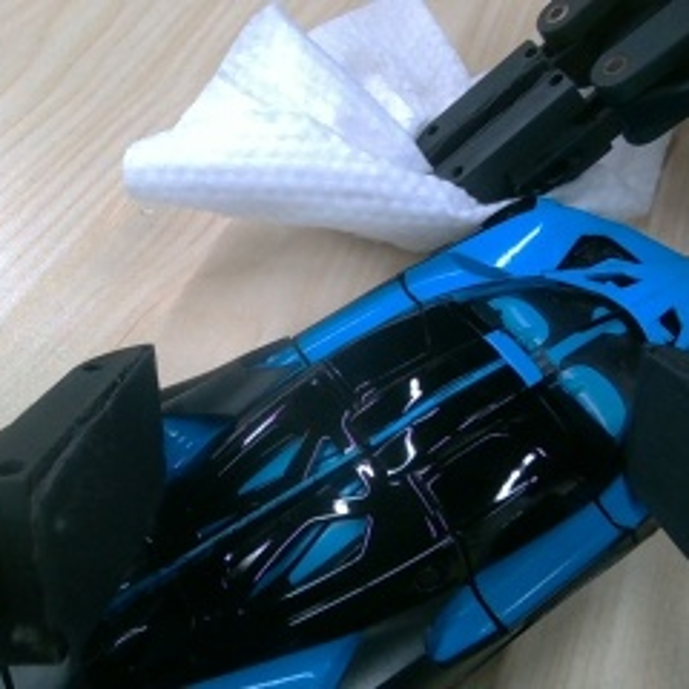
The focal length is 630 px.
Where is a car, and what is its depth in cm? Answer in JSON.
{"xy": [400, 500], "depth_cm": 9.0}
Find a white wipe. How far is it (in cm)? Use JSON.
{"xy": [288, 150], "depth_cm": 12.8}
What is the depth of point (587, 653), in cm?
10.8
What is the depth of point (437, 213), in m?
0.135
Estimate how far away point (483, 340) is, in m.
0.107
